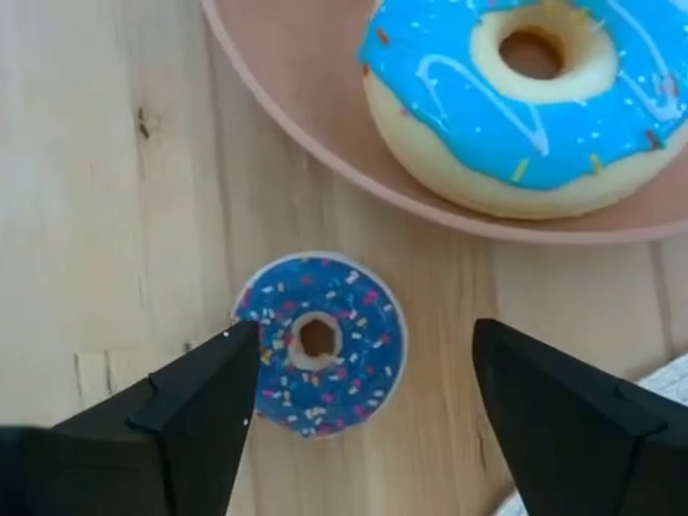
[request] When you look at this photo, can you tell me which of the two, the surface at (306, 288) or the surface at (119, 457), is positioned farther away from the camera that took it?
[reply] surface at (306, 288)
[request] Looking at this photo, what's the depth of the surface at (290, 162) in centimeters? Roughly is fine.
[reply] 14
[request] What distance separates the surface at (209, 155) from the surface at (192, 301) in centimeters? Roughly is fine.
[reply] 4
